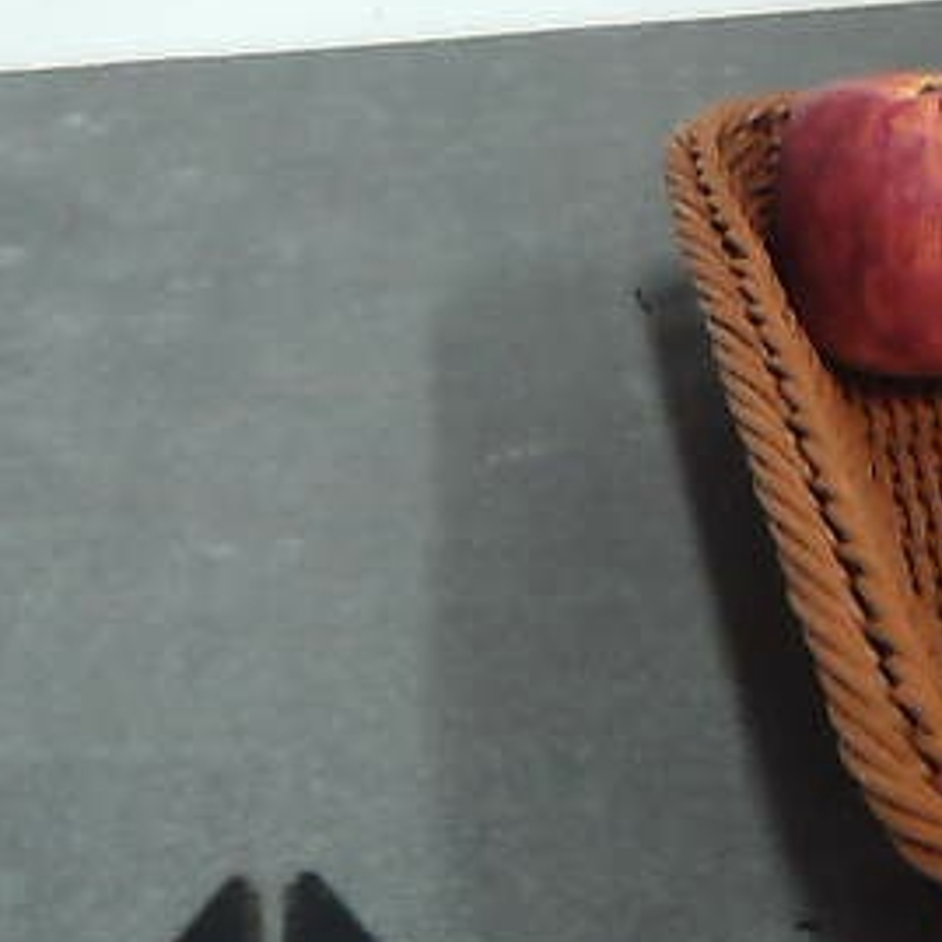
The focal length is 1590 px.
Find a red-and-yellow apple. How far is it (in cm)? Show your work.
Pixel: (929, 187)
Opposite edges: (933, 75), (933, 372)
Size in pixels = 372 - 75 = 297 px
True size: about 6.7 cm
Distance = focal length * true size / size in pixels = 1590 * 6.7 / 297 = 35.9 cm
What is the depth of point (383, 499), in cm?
39.2
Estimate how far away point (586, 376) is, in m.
0.43
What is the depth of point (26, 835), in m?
0.30
